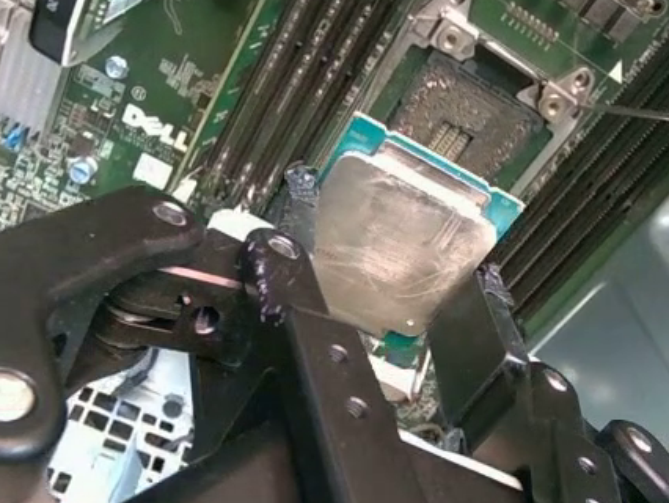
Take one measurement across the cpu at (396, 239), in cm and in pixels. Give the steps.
Actual size ≈ 4.0 cm
Edge pixels: (317, 197), (463, 276)
Apparent size = √((463 − 317)² + (276 − 197)²) = 166 px
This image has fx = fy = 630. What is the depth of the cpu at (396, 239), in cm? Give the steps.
Depth = focal length × actual size ÷ apparent size = 630 × 4.0 ÷ 166 = 15.2 cm
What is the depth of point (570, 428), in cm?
10.6
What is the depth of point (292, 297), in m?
0.099
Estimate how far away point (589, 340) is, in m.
0.263
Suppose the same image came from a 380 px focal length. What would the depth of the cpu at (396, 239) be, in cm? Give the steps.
Depth = focal length × actual size ÷ apparent size = 380 × 4.0 ÷ 166 = 9.2 cm
